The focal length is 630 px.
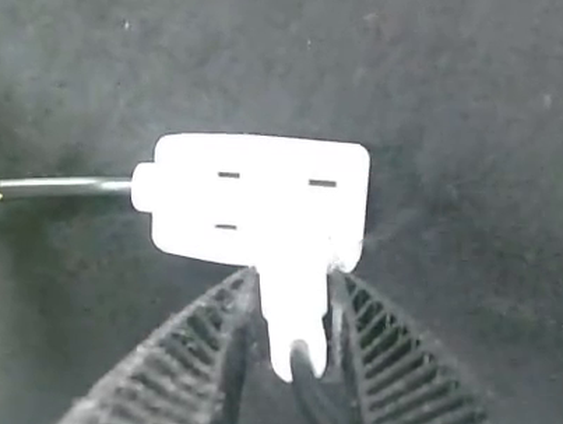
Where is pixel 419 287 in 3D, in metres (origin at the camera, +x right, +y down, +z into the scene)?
(0.035, 0.019, 0.157)

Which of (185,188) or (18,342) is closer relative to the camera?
(185,188)

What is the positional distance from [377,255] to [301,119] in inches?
1.52

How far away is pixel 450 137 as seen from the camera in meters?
0.15

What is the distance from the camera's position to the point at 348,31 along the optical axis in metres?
0.15

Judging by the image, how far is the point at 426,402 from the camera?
3.56 inches

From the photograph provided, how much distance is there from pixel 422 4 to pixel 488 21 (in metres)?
0.02

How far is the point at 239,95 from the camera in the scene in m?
0.16

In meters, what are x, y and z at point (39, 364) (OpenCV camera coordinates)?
(-0.066, 0.042, 0.181)

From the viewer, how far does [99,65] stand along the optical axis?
164mm

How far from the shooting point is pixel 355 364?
10.0 centimetres

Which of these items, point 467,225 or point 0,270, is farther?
point 0,270

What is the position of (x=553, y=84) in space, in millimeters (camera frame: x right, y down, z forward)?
(63, -30, 143)

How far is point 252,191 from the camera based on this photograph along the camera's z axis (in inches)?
5.64

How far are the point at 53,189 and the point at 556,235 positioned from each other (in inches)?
5.01

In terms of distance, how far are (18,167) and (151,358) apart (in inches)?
3.64

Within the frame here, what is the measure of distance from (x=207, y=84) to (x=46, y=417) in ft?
0.34

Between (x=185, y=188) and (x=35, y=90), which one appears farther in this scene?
(x=35, y=90)

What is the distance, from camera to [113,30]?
0.530ft

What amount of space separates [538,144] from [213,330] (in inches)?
3.48

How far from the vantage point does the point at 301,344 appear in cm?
12.1
